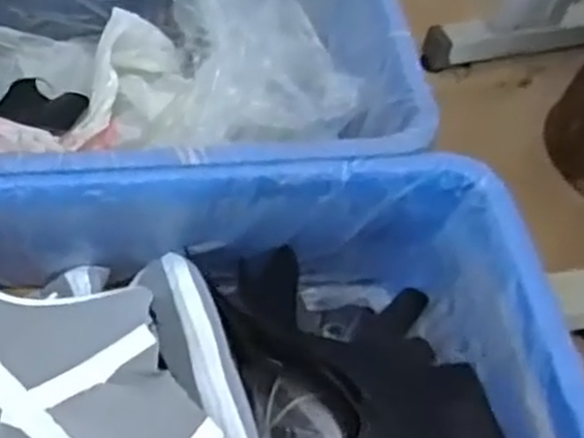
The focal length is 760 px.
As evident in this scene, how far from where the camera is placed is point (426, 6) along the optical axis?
175.3 centimetres

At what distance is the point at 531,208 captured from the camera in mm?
1629

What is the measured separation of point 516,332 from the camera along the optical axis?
620mm

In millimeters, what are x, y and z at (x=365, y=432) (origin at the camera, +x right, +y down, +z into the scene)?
(42, 149, 600)

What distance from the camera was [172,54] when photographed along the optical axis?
911mm

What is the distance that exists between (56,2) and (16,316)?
500 millimetres

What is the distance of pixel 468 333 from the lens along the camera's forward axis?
70.0 cm

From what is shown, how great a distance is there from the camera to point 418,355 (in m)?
0.774

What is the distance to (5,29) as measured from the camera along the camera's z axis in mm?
952

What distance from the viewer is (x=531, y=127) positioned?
1.562 m

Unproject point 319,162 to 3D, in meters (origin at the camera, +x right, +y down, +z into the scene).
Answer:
(0.016, -0.046, 0.651)

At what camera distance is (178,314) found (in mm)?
622

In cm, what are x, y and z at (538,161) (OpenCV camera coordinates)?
(41.1, -11.2, 158.2)

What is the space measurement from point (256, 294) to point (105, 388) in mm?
239
